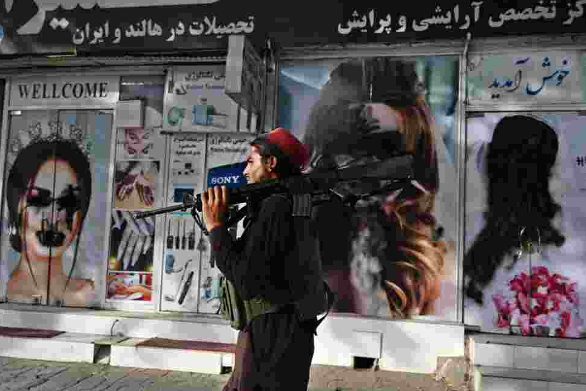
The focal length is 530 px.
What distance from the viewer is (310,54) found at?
232 inches

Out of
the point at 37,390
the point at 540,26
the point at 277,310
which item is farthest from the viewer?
the point at 540,26

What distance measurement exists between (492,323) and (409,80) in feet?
8.78

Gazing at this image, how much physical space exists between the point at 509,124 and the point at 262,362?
442cm

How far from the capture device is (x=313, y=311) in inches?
82.4

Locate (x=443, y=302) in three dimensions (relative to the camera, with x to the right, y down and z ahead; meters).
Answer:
(1.55, 1.10, 5.42)

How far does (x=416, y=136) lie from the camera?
5.63 metres

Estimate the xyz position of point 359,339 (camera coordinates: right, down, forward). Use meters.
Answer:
(0.66, 1.44, 5.26)

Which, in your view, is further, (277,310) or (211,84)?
(211,84)

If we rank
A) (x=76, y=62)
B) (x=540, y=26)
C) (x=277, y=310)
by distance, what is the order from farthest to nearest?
(x=76, y=62) → (x=540, y=26) → (x=277, y=310)

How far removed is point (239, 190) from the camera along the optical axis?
2.20 metres

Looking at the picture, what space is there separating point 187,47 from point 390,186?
4.48 meters

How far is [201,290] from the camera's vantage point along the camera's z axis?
5965mm

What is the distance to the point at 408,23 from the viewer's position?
558cm

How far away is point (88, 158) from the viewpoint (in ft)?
21.2

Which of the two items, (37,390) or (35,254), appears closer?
(37,390)

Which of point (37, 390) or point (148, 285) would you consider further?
point (148, 285)

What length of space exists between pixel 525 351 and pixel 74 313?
4672mm

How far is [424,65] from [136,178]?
355 cm

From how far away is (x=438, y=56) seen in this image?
5.68 m

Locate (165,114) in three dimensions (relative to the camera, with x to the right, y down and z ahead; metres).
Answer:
(-1.49, -0.94, 6.10)

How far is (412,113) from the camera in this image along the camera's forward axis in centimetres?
566

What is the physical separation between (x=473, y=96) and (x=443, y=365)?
2776mm
